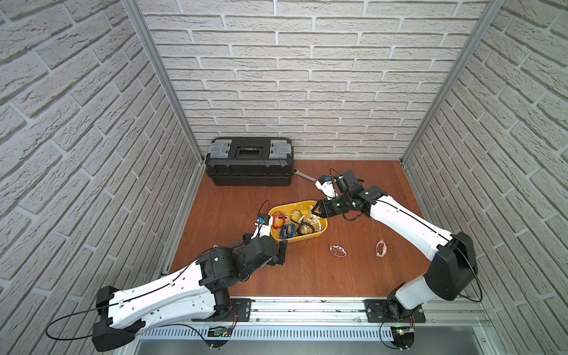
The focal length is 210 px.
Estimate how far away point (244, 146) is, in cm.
102.3
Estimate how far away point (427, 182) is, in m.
1.068
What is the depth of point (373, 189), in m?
0.610
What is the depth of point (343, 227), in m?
0.970
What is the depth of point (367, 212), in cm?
59.1
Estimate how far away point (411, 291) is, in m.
0.589
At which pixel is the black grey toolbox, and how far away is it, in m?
(253, 161), 0.978 m
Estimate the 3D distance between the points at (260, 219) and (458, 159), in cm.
82.8
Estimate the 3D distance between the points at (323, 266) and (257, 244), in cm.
45.9
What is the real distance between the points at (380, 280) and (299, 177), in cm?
59.6
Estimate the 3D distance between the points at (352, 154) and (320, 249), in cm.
60.9
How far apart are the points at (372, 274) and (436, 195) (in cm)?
49.6
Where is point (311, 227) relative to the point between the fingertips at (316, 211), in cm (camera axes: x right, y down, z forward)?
-1.0, 8.0, 7.3
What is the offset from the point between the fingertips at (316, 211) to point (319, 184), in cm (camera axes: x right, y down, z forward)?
0.6, -10.4, -5.1
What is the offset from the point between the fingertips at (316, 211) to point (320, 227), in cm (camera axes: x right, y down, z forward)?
2.9, 8.2, 8.9
